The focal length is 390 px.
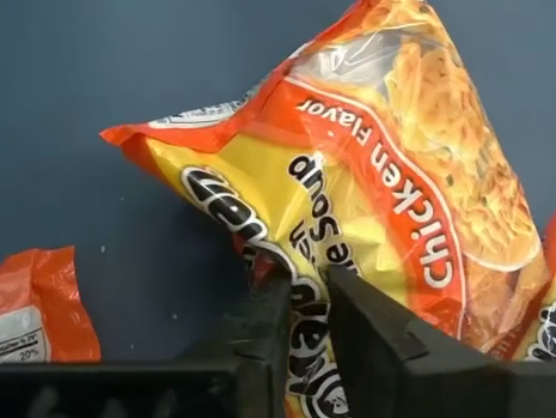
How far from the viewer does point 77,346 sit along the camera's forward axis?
106mm

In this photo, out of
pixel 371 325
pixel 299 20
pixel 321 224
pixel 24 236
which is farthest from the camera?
pixel 299 20

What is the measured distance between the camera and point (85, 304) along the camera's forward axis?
0.12 meters

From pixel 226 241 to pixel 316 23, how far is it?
0.10 m

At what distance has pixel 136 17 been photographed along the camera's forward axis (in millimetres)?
144

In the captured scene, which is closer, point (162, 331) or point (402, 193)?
point (402, 193)

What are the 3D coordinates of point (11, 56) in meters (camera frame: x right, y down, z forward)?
(-0.090, -0.051, 0.129)

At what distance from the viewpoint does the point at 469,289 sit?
0.358 ft

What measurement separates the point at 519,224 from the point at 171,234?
114 millimetres

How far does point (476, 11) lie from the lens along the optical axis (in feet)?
0.64

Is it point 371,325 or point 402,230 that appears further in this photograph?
point 402,230

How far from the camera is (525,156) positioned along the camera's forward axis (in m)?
0.19

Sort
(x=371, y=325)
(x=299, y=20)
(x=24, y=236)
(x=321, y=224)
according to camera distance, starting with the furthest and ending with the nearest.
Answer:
(x=299, y=20) → (x=24, y=236) → (x=321, y=224) → (x=371, y=325)

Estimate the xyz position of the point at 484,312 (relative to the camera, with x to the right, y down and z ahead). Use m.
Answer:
(0.061, 0.030, 0.113)

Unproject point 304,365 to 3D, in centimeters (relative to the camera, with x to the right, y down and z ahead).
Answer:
(0.7, 4.0, 9.9)

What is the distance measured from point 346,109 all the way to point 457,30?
4.99 inches

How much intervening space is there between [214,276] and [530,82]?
185 mm

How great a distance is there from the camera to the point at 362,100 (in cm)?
10.5

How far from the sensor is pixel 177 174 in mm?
90

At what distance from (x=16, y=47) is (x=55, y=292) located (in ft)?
0.28

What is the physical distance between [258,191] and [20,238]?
0.08 metres

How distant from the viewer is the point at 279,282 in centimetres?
9.2

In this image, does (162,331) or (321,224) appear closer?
(321,224)
